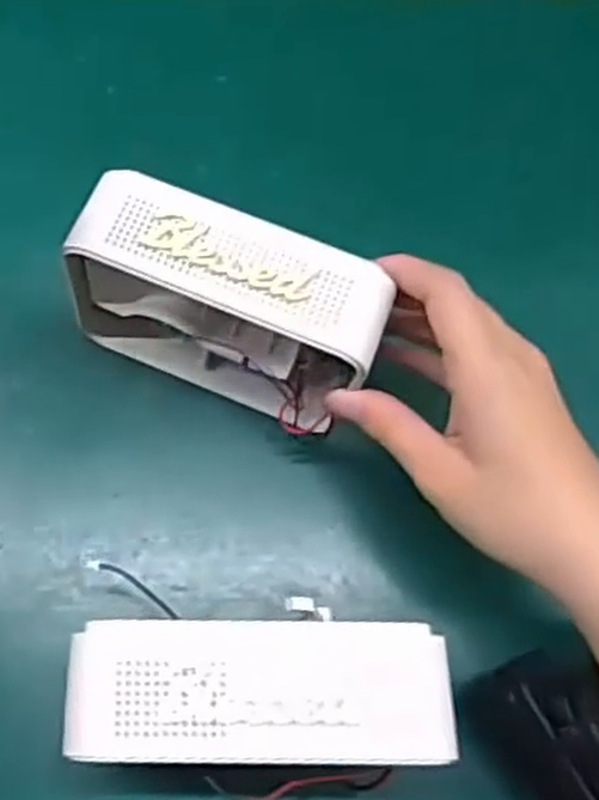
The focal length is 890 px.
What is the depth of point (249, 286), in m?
0.349
